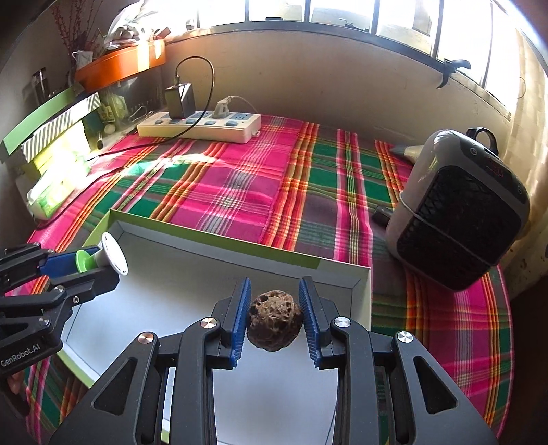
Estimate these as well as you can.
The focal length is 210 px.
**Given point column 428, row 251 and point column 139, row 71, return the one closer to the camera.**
point column 428, row 251

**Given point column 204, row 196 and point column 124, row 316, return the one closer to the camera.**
point column 124, row 316

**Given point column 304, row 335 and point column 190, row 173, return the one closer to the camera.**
point column 304, row 335

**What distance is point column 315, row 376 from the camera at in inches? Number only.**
4.6

